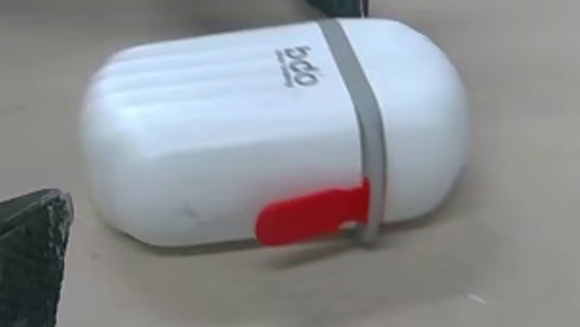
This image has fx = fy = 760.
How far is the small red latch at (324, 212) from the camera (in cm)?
19.8
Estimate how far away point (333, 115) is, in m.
0.19
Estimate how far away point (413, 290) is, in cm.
19.4
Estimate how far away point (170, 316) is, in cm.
18.8
